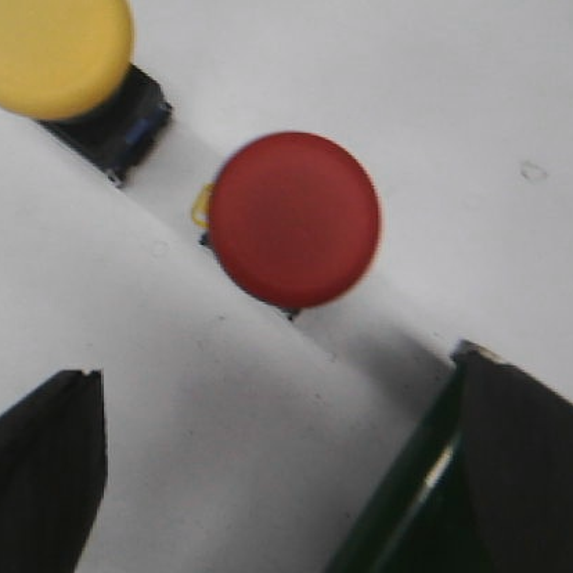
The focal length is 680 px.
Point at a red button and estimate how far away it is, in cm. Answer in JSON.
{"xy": [295, 205], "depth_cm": 14.8}
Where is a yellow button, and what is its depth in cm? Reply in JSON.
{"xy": [42, 25], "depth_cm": 14.7}
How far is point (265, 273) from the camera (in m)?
0.146
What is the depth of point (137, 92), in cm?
18.3
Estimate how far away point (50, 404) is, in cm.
9.8
